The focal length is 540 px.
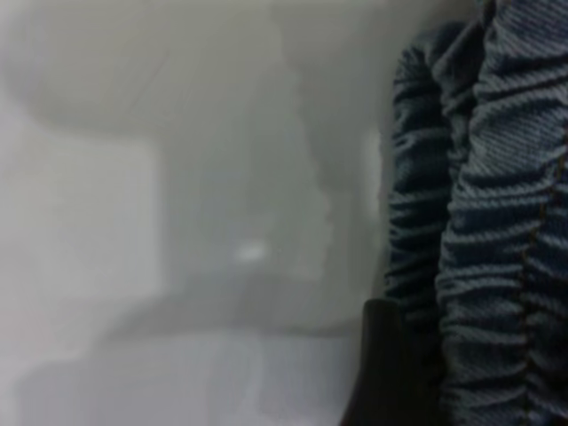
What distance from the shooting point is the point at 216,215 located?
0.436ft

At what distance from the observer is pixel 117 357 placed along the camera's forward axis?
0.431ft

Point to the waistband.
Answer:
(479, 223)

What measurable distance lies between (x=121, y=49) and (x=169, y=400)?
0.085 m

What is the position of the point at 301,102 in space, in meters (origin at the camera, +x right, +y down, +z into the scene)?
(0.003, -0.029, 0.135)

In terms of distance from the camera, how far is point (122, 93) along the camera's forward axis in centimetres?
12.5

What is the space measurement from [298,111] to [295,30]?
0.019 m

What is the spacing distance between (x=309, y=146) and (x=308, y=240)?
0.024m

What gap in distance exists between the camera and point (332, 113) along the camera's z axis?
0.137 meters

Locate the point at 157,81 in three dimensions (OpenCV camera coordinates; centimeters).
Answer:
(-3.1, -3.2, 12.6)

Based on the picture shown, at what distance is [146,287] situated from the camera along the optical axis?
131 millimetres

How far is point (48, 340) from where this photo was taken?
127 millimetres

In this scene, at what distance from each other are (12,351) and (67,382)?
14 millimetres

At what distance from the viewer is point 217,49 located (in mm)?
129

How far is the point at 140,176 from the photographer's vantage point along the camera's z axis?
12.8cm
